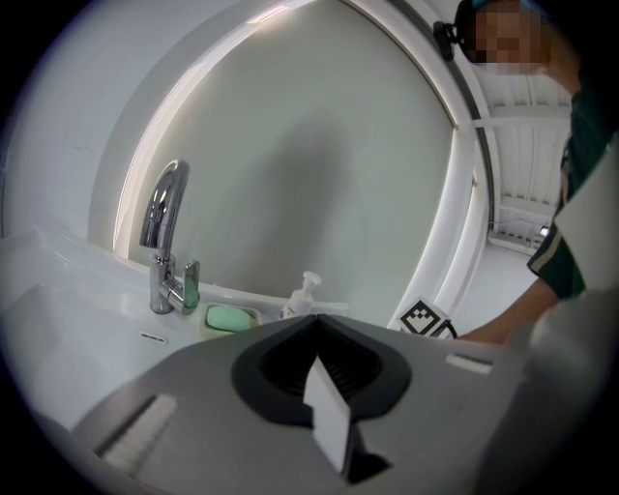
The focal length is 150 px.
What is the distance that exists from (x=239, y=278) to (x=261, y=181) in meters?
0.317

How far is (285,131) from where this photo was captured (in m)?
0.387

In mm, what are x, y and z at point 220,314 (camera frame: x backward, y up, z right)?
(-232, -128, -169)

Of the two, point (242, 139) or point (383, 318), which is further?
point (383, 318)

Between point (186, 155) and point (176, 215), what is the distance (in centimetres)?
27.8

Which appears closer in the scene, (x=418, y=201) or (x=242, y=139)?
(x=242, y=139)

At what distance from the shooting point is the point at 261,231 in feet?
1.446

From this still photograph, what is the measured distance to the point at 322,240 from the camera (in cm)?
54.0

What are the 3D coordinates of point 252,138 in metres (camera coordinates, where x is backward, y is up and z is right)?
(-0.356, 0.317, -0.171)

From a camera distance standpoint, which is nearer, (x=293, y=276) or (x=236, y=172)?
(x=236, y=172)

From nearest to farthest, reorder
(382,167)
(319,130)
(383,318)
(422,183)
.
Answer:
(319,130) < (382,167) < (422,183) < (383,318)

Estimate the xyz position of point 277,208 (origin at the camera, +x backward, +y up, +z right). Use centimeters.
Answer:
(-44.2, 11.8, -10.6)

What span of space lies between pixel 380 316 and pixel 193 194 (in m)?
1.195

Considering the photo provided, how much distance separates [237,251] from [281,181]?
259 mm

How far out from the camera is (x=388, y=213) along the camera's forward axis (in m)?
0.660

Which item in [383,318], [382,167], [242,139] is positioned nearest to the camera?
[242,139]

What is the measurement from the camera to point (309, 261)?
1.768ft

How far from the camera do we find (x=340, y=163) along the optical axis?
1.608ft

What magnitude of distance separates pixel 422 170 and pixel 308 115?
2.517 ft

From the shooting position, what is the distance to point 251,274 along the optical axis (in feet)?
1.505

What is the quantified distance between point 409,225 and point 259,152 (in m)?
0.854

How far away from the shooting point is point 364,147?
0.511 meters

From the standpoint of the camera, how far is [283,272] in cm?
50.6
